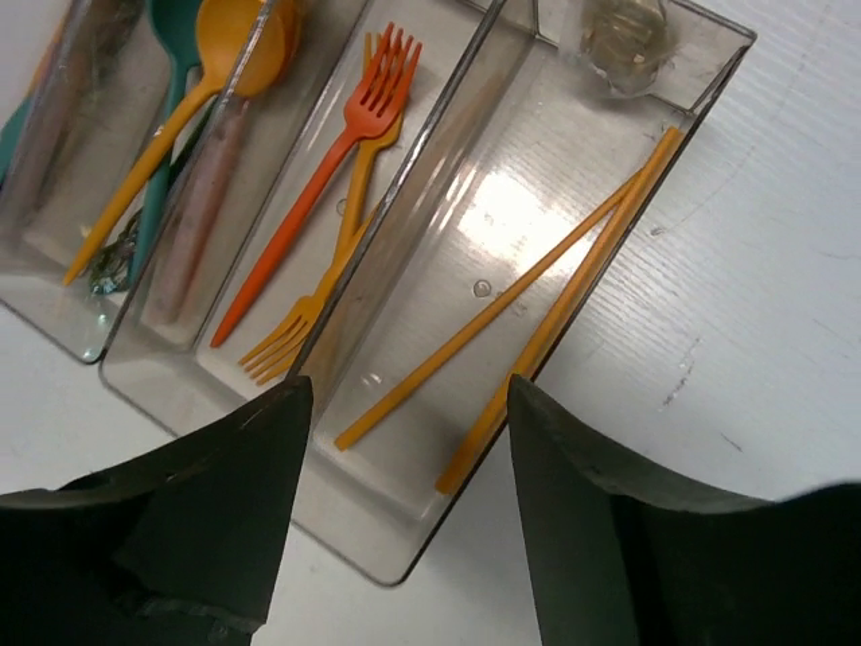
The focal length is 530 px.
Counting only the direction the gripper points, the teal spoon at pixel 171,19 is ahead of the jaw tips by 18.4 cm.
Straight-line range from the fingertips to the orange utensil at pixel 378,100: 15.6 cm.
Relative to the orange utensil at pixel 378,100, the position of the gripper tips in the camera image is lower.
